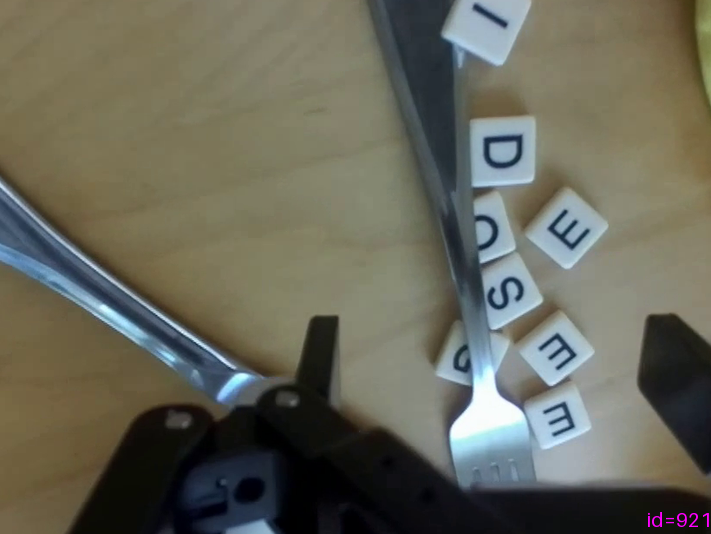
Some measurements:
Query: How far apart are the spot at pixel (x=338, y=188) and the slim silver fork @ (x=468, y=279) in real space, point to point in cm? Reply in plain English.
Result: About 4.6 cm, straight-line.
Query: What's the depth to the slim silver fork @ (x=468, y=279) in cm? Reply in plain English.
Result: About 18.5 cm from the camera.
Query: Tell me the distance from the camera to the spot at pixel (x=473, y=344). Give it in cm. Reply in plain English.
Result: 19.3 cm or so.
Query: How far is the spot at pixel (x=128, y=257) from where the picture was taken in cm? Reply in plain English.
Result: It's 18.3 cm away.
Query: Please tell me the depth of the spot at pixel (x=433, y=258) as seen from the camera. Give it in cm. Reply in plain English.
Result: Looks like 19.0 cm.
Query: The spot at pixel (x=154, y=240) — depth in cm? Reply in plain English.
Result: Approximately 18.2 cm.
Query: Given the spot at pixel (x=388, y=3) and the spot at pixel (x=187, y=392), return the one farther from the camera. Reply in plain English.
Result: My answer is the spot at pixel (x=187, y=392).
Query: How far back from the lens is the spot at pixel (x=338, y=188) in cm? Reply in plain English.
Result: 18.1 cm or so.
